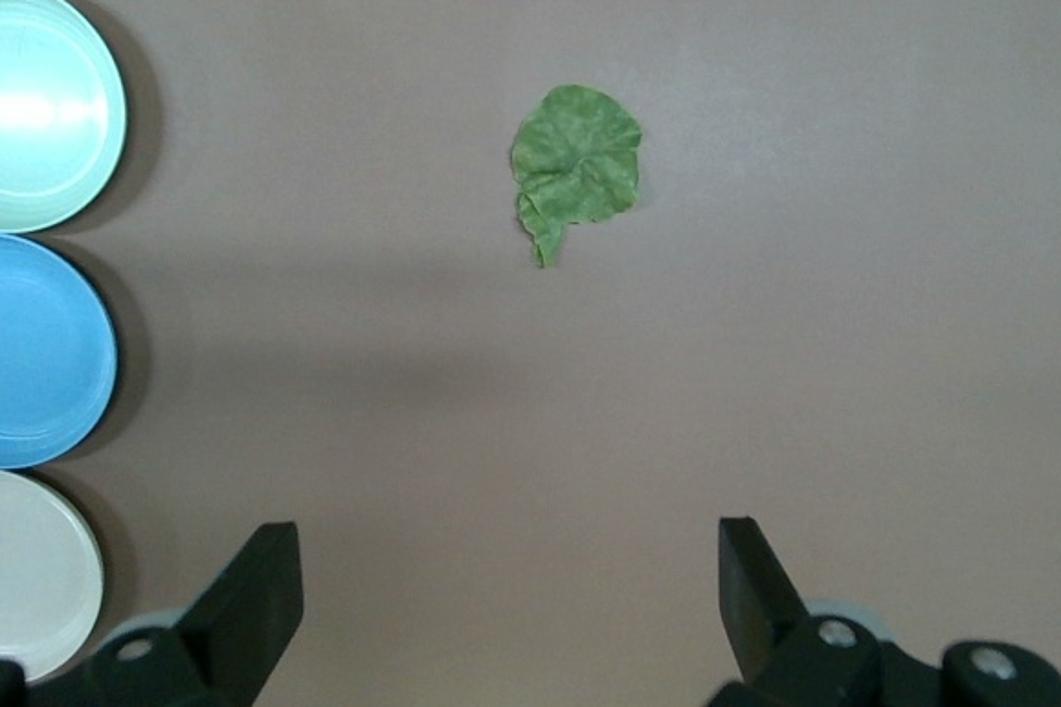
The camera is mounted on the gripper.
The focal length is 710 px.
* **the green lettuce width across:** 11.3 cm
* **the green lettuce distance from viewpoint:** 58.1 cm
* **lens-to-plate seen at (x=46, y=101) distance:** 56.3 cm
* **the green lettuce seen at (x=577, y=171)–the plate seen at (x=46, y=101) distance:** 42.9 cm
